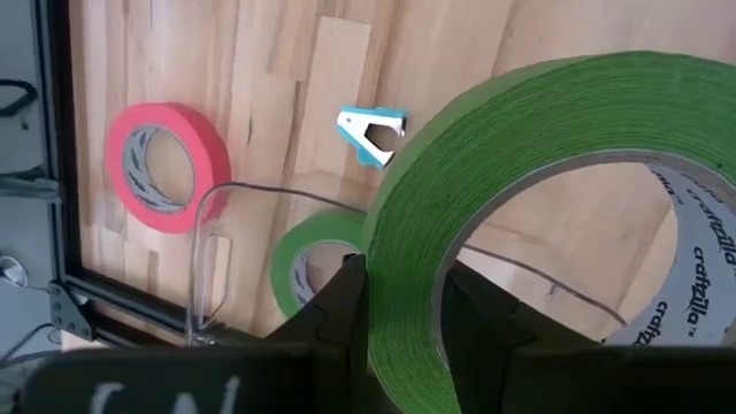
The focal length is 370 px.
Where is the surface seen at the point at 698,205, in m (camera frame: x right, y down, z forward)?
(0.092, -0.002, 0.103)

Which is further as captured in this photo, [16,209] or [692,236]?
[16,209]

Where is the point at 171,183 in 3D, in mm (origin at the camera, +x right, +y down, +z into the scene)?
(-195, -27, 363)

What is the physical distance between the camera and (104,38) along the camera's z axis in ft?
1.123

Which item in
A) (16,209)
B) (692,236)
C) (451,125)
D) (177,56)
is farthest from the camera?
(16,209)

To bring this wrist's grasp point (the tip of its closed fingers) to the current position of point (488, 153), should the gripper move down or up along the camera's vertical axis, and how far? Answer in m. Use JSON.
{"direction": "up", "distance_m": 0.032}

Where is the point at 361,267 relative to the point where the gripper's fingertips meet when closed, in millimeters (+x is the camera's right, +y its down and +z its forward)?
(-12, -5, -14)

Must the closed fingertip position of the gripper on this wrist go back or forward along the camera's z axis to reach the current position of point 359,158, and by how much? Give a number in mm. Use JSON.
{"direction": "forward", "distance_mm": 175}

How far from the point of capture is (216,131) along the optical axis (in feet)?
1.097

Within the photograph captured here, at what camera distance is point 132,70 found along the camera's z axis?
343 millimetres

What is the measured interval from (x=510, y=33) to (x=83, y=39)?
382mm

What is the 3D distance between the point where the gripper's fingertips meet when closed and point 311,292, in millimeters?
251

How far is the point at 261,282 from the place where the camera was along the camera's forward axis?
365mm

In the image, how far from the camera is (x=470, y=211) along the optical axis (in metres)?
0.088

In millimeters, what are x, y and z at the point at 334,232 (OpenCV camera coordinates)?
(-29, 18, 298)

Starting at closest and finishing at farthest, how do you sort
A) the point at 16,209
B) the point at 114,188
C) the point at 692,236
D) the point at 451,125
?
the point at 451,125 < the point at 692,236 < the point at 114,188 < the point at 16,209

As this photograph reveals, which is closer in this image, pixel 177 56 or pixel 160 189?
pixel 177 56

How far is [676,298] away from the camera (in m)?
0.115

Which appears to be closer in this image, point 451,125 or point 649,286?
point 451,125

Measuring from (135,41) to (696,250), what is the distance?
417 millimetres

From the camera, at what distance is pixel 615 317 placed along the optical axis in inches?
11.08

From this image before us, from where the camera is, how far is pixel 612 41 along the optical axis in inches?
9.34

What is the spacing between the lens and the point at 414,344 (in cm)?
10.0

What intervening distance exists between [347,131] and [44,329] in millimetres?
480

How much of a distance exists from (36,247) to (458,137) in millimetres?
528

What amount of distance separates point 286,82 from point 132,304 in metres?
0.294

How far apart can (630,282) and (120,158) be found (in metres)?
0.444
